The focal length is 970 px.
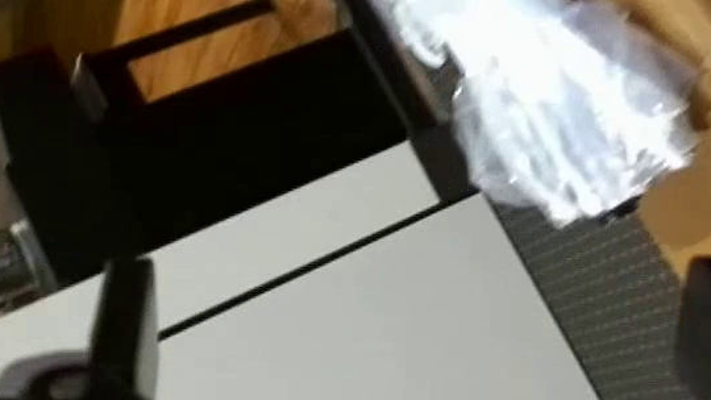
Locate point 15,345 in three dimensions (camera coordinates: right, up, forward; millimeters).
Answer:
(-519, -223, 1425)

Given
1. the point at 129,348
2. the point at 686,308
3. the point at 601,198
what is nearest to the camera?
the point at 129,348

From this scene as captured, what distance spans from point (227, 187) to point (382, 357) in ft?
1.298

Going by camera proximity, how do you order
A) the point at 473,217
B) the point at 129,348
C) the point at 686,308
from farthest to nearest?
the point at 473,217, the point at 686,308, the point at 129,348

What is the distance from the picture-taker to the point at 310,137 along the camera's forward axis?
70.35 inches

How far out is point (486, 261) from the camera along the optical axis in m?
1.775

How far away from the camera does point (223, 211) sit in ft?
5.450

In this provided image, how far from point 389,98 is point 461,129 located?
1430 mm

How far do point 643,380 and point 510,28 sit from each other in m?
1.345

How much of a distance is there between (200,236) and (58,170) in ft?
0.862

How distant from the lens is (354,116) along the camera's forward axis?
1.842 meters

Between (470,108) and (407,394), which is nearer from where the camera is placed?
(470,108)

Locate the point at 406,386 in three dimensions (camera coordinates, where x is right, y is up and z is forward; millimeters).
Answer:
(81, -313, 1639)

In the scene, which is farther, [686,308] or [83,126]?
[83,126]

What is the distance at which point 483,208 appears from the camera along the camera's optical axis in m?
1.805

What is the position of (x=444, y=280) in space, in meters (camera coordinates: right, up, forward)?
(0.152, -0.143, 1.730)

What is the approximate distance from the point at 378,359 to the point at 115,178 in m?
0.539

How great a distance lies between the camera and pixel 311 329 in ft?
5.277

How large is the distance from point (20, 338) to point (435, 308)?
70.4 centimetres

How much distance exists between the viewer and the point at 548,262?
1.736m

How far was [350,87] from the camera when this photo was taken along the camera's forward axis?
186.8 centimetres

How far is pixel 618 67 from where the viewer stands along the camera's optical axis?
0.407m
